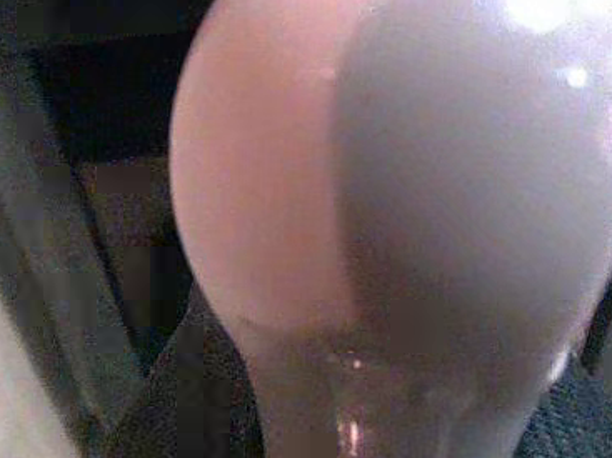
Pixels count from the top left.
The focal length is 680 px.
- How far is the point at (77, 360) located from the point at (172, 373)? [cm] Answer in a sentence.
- The point at (77, 360) and the point at (172, 373) sit about 79.7 cm from each other.
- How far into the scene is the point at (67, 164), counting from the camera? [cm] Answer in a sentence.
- The camera is separated from the point at (67, 164) by 63.4 cm.
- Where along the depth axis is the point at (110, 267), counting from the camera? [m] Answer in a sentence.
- The estimated depth of the point at (110, 267) from the camera is 0.744 m.
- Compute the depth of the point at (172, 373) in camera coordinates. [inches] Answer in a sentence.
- The range from the camera to the point at (172, 373) is 2.7 in.
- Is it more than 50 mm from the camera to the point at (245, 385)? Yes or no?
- yes
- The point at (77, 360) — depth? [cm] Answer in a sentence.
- Looking through the camera, the point at (77, 360) is about 80.8 cm away.
